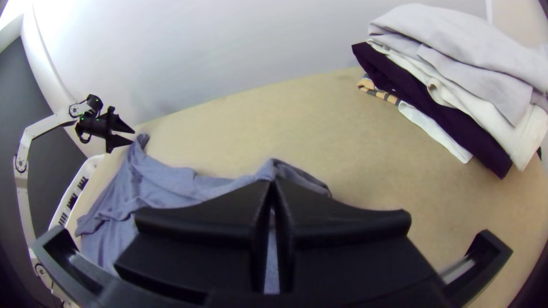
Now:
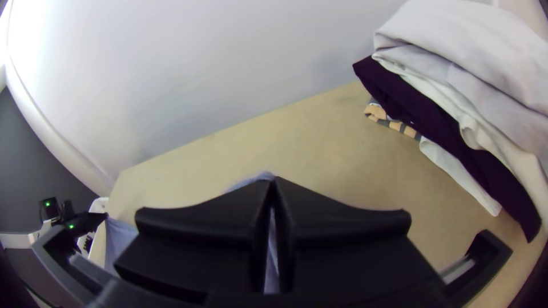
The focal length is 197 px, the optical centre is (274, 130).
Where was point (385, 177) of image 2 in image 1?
[370, 126]
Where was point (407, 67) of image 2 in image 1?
[391, 48]
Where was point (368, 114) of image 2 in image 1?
[360, 86]
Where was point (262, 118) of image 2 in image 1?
[273, 86]
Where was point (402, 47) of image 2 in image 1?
[388, 35]
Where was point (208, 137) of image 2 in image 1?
[221, 99]
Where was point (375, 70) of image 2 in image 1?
[368, 51]
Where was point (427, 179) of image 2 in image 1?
[404, 130]
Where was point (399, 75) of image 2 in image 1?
[385, 55]
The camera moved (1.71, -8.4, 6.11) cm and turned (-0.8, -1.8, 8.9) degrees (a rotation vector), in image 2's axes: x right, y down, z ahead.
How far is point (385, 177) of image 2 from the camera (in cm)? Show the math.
In image 1: (370, 126)
Lens distortion: too large to triangulate
Estimated depth: about 19.0 cm
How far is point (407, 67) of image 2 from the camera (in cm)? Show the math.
In image 1: (391, 48)
Lens distortion: too large to triangulate
Estimated depth: about 16.8 cm
